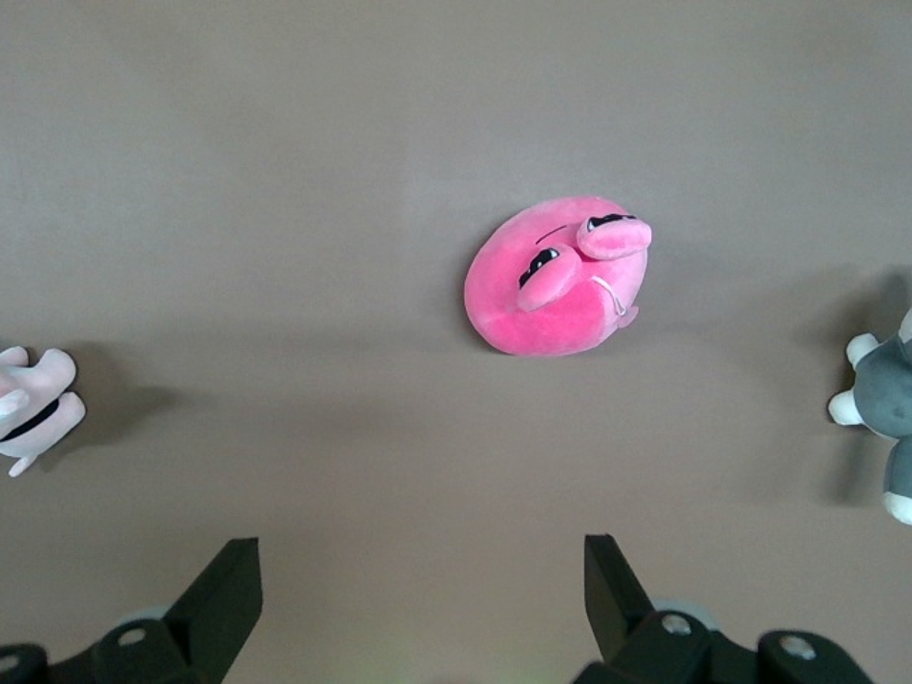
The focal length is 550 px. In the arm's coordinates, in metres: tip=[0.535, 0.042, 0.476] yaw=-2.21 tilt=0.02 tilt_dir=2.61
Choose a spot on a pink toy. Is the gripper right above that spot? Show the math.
Pink toy: pixel (556, 278)
Where the gripper would land: (445, 338)
Offset right in the image ≈ 0.096 m
Offset up in the image ≈ 0.072 m
Image right, in the arm's axes = (cos(yaw), sin(yaw)) = (cos(-2.21), sin(-2.21)) = (-0.597, -0.803)
Image up, in the arm's axes = (-sin(yaw), cos(yaw)) = (0.803, -0.597)
Move = offset right · image right + offset up · image up = 0.096 · (-0.597, -0.803) + 0.072 · (0.803, -0.597) = (0.001, -0.120) m
Goal = tip + move = (0.535, 0.042) + (0.001, -0.120) = (0.536, -0.078) m
Length of the move = √(0.001² + (-0.120)²) = 0.120 m
Lined up (within 0.02 m)? 0.120 ≥ 0.02, so no
